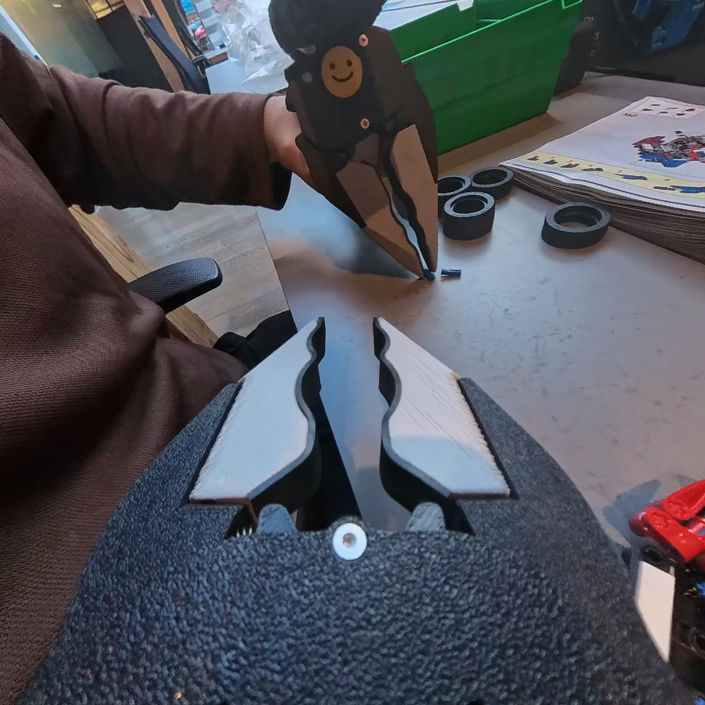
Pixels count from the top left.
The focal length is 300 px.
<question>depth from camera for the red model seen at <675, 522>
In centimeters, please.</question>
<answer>10.4 centimeters</answer>
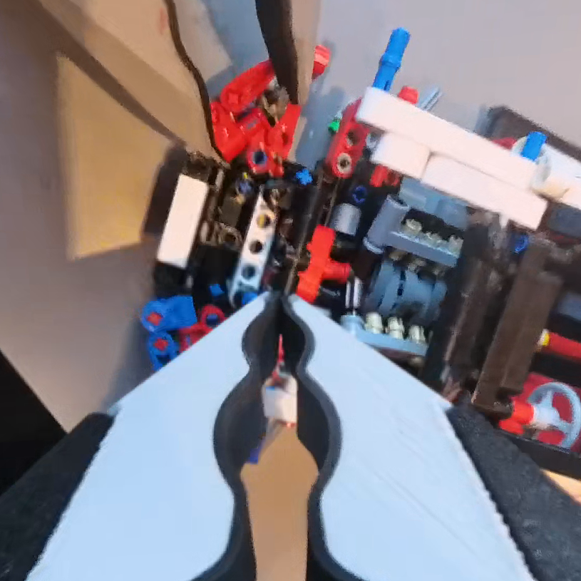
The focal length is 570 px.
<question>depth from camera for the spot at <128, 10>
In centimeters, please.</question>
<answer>12.4 centimeters</answer>
